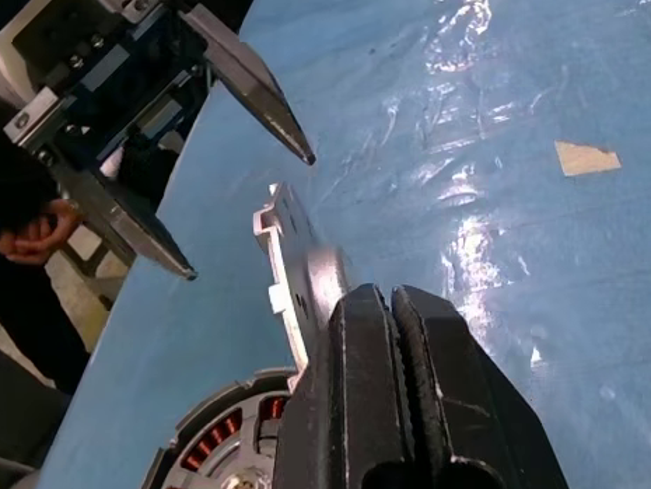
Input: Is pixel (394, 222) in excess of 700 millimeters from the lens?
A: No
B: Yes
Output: A
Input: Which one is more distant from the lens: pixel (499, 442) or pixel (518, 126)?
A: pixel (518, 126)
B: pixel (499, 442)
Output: A
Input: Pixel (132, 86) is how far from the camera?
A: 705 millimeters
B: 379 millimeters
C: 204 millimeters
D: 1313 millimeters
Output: C
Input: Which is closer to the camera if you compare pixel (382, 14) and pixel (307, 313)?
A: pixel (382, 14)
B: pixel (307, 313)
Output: B
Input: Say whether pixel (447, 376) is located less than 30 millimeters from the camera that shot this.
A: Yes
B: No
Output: B
